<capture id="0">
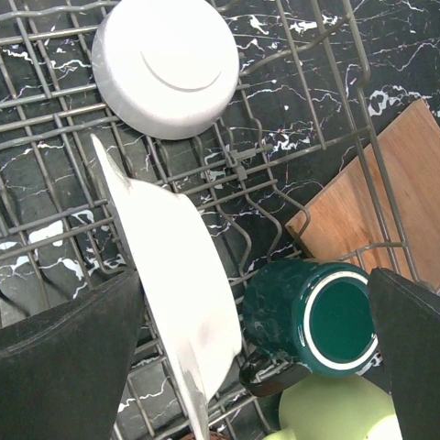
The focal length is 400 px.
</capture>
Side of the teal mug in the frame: right.
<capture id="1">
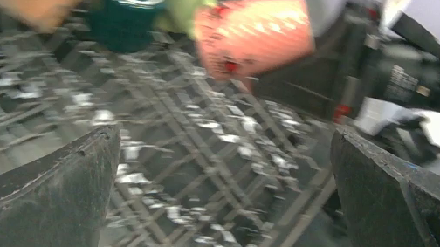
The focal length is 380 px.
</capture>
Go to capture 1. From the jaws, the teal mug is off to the left as seen in the photo.
